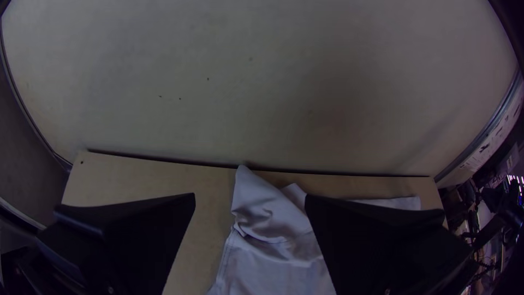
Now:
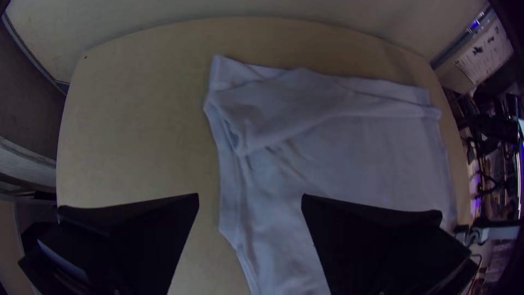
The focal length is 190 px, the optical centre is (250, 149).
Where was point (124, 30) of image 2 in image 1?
[125, 145]
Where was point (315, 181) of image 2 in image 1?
out of view
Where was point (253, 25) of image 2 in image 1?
[265, 181]
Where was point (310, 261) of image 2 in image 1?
out of view
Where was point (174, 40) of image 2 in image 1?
[177, 189]
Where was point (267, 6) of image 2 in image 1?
[285, 157]
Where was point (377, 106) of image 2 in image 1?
hidden
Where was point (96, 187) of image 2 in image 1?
out of view
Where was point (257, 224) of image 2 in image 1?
out of view
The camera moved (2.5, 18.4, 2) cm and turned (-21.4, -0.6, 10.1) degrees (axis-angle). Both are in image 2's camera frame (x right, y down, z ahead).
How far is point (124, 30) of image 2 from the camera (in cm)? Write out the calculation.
In image 1: (125, 145)
Lens distortion: too large to triangulate
Estimated depth ≈ 28.3 cm
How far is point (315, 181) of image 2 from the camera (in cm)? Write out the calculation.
In image 1: out of view, so can't triangulate
Estimated depth ≈ 25.0 cm
